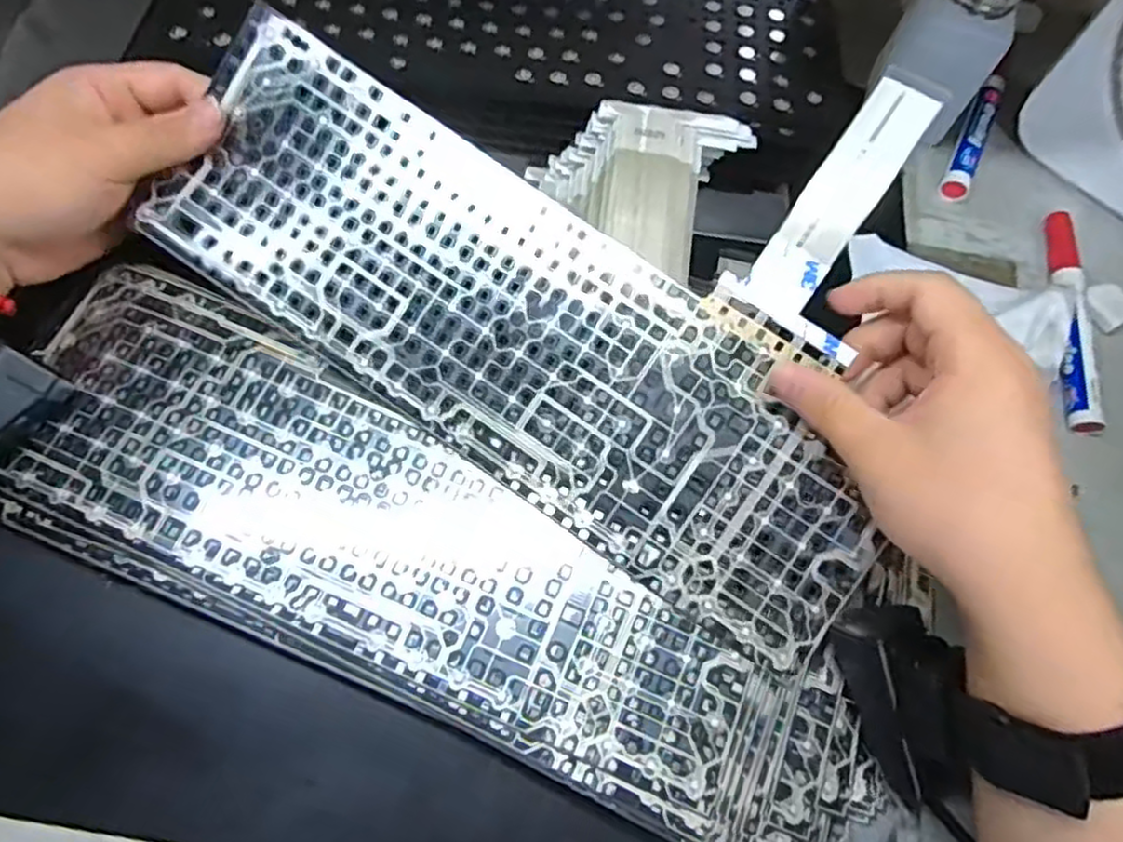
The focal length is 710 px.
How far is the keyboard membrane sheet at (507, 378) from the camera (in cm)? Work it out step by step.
Edge pixels: (214, 151), (880, 557)
Real span ≈ 35.2 cm
Apparent span = √((880 - 214)² + (557 - 151)²) = 780 px
Distance from the camera = focal length × real span / apparent span = 710 × 35.2 / 780 = 32.0 cm
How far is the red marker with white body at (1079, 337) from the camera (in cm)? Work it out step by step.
Edge pixels: (1059, 212), (1086, 435)
Real span ≈ 12.6 cm
Apparent span = √((1086 - 1059)² + (435 - 212)²) = 225 px
Distance from the camera = focal length × real span / apparent span = 710 × 12.6 / 225 = 39.8 cm
